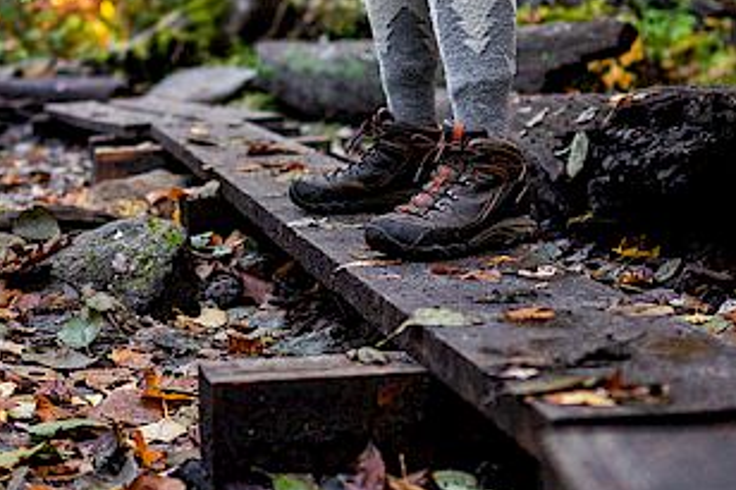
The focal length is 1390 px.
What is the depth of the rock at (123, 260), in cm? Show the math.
Opposite edges: (49, 269), (195, 269)
Physical size ≈ 37.8 cm
Size in the image = 195 - 49 = 146 px
Distance = focal length * physical size / size in the image = 1390 * 37.8 / 146 = 359.9 cm
